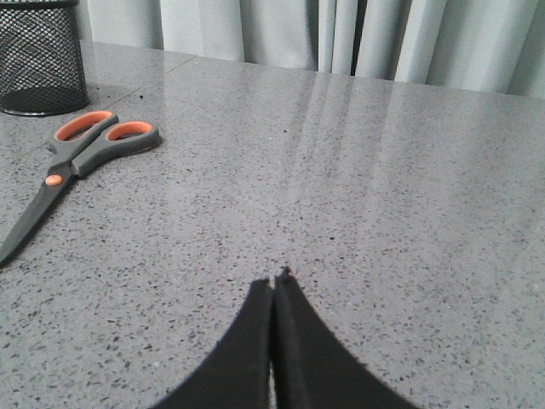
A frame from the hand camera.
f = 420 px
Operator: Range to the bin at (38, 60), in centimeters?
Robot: approximately 37.5 centimeters
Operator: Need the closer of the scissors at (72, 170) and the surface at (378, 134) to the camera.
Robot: the scissors at (72, 170)
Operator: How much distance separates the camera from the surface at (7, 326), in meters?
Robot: approximately 0.182 meters
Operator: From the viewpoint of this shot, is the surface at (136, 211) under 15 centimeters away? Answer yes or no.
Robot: no
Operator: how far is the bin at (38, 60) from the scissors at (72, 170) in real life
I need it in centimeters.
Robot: approximately 14.8 centimeters
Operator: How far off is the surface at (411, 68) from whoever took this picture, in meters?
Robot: approximately 0.609 meters
